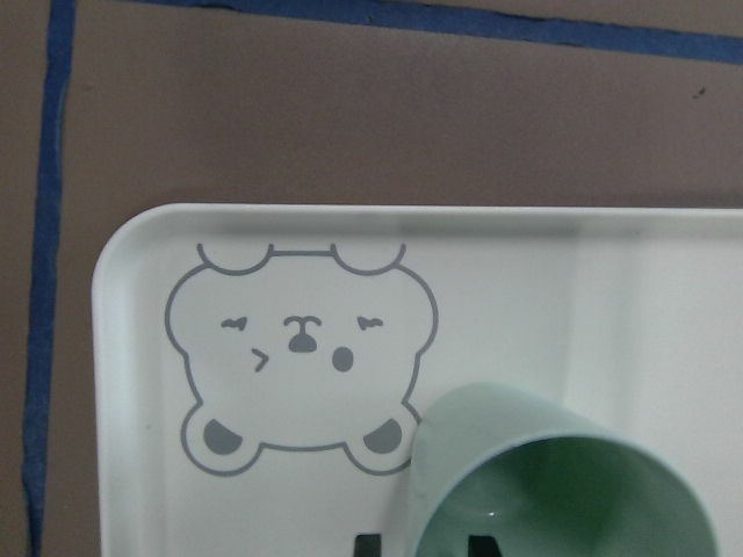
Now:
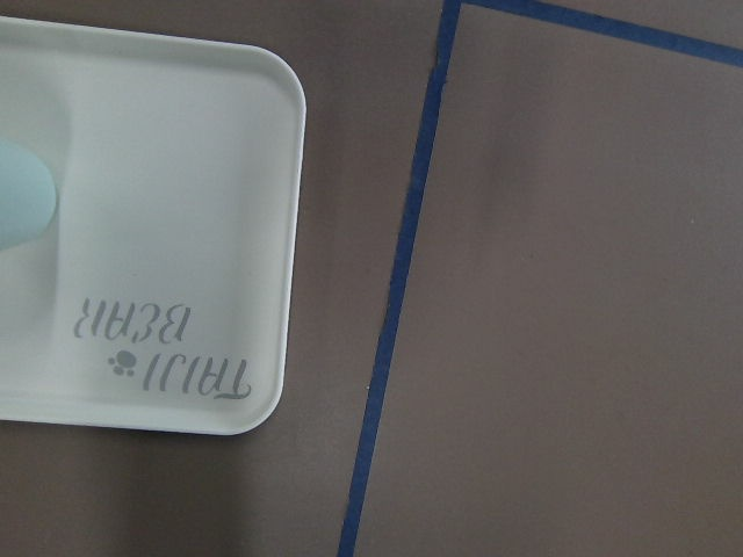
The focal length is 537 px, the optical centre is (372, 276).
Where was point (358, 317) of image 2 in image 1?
out of view
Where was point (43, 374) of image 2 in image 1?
out of view
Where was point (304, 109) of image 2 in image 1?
out of view
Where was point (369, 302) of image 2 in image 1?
out of view
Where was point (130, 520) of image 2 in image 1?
out of view
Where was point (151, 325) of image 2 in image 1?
out of view
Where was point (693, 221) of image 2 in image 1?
out of view
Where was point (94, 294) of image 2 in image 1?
out of view
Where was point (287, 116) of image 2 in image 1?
out of view
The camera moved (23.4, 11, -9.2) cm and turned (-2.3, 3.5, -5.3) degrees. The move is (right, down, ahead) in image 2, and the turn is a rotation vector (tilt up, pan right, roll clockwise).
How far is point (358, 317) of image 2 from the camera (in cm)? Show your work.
Same point in image 1: out of view, so can't triangulate
Depth: about 33.1 cm
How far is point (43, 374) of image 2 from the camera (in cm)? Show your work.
Same point in image 1: out of view, so can't triangulate
Depth: about 32.0 cm
